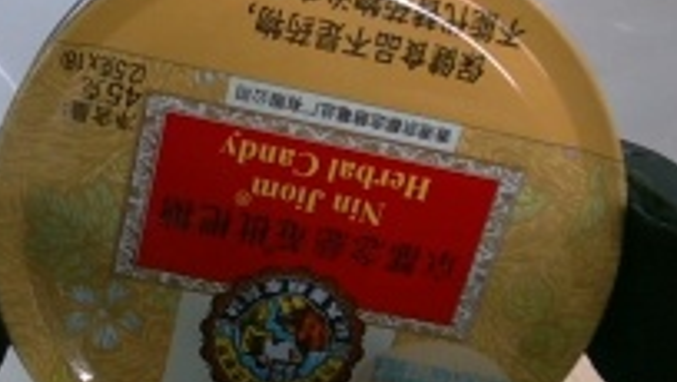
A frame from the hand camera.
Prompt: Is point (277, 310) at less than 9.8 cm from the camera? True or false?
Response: true

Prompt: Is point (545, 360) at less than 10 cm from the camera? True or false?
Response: true

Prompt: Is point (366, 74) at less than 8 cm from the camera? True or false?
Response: true

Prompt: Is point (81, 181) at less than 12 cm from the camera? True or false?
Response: true

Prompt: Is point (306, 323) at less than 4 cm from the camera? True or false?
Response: false

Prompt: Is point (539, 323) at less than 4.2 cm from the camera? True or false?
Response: false

